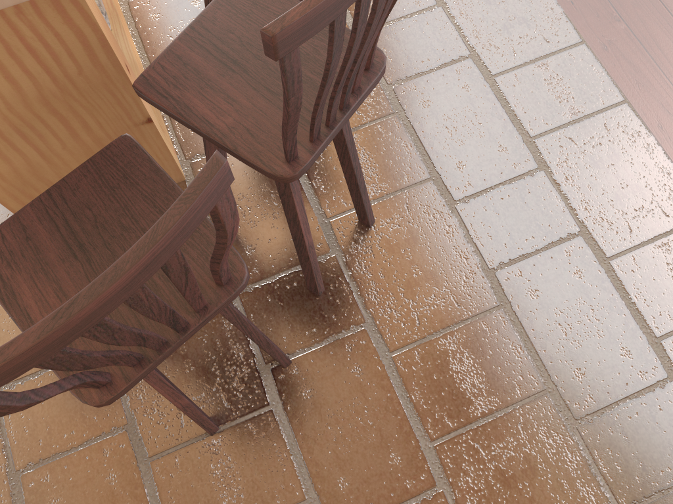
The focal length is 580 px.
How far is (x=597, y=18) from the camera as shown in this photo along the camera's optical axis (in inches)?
92.2

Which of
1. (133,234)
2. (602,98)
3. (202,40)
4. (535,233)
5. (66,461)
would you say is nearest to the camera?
(133,234)

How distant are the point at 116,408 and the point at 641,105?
216 cm

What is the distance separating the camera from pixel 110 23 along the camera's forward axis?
2.11 m

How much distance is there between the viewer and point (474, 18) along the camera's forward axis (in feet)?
7.72

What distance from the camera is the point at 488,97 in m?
2.22

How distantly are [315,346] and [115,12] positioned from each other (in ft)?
4.64

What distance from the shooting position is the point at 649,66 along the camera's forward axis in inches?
89.0

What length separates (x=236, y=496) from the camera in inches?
69.0

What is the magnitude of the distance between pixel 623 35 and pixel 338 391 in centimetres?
178

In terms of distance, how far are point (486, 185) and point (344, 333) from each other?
742 mm

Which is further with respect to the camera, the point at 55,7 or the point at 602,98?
the point at 602,98

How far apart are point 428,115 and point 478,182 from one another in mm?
328

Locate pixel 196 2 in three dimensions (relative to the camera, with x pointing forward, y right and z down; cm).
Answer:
(240, -58, -103)

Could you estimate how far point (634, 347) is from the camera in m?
1.89

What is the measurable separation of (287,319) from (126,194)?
890 millimetres

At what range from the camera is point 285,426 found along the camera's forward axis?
5.97ft

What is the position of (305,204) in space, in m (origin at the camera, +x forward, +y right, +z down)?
(2.08, -0.11, -0.17)

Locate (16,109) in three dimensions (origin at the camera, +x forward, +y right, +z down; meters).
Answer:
(1.50, -0.83, -0.37)

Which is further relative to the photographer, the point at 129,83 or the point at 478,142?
the point at 478,142

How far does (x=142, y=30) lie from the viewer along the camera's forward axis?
2.36m

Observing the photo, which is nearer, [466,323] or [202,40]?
[202,40]

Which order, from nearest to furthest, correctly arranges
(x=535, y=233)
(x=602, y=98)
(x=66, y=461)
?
(x=66, y=461)
(x=535, y=233)
(x=602, y=98)
